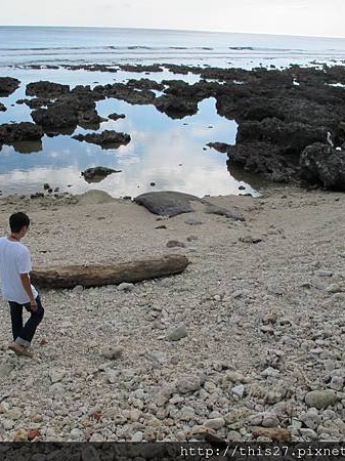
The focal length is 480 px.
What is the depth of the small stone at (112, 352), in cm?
617.2
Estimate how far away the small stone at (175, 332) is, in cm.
665.2
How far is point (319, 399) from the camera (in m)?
4.824
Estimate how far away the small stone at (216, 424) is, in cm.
462.5
